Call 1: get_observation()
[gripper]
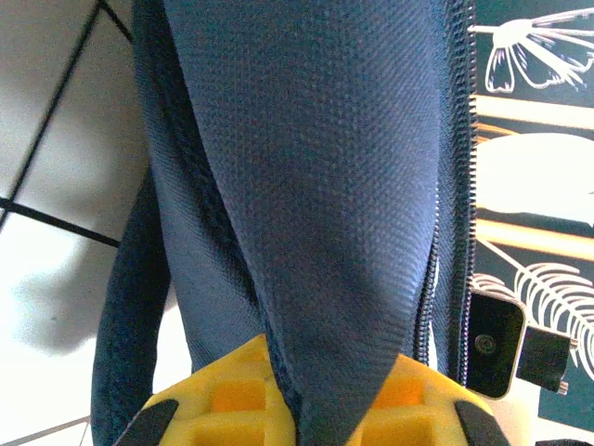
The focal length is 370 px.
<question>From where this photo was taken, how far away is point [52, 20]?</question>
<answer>14.3 centimetres</answer>
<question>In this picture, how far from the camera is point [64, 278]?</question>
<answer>17.5 centimetres</answer>
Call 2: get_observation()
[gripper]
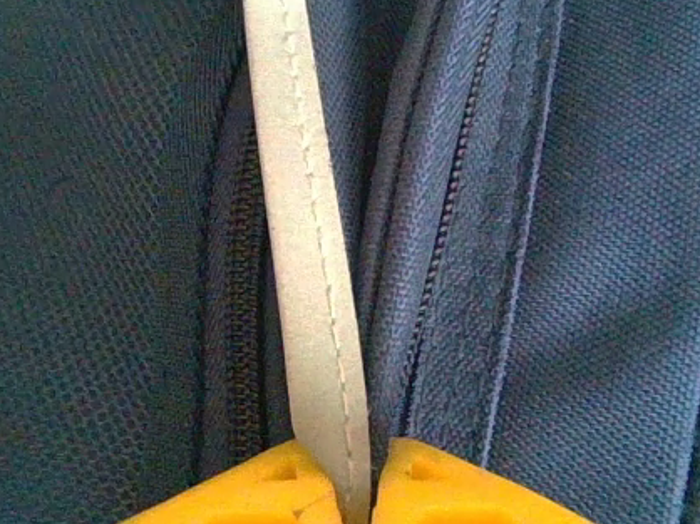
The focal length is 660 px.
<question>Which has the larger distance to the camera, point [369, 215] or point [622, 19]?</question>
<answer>point [622, 19]</answer>
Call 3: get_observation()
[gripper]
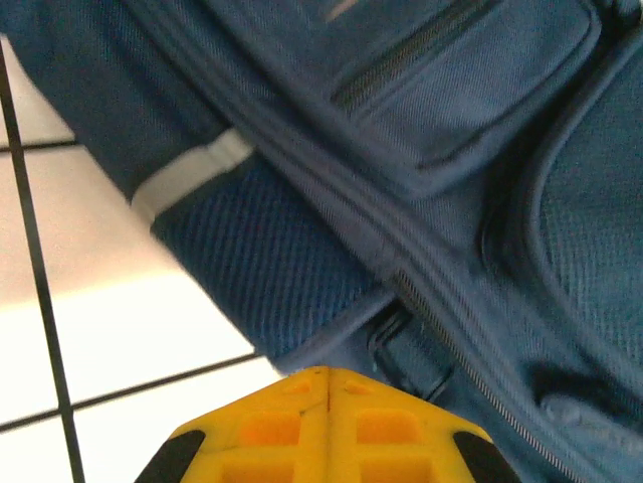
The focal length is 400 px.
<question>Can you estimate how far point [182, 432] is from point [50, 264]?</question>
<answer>11.9 centimetres</answer>
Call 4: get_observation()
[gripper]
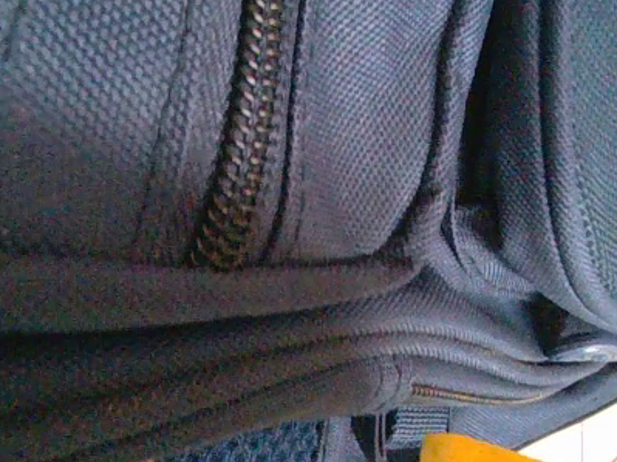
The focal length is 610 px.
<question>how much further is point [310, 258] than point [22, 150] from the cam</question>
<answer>2.7 centimetres</answer>
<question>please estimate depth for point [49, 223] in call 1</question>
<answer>16.1 centimetres</answer>
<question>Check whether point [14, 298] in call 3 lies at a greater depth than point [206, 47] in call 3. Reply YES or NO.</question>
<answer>YES</answer>
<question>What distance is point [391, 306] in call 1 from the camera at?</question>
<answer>6.6 centimetres</answer>
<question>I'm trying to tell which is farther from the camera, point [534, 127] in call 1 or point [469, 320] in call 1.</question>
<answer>point [534, 127] in call 1</answer>
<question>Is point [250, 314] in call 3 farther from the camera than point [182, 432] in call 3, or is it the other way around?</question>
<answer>point [250, 314] in call 3</answer>
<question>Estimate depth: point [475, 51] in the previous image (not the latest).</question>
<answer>13.0 centimetres</answer>
